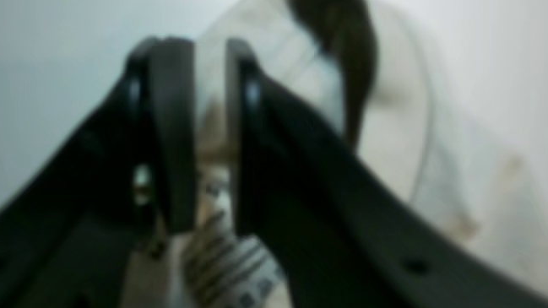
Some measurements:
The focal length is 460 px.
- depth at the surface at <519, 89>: 19 cm
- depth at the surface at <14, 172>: 17 cm
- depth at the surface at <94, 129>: 8 cm
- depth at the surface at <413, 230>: 7 cm
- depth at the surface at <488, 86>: 18 cm
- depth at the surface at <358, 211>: 7 cm
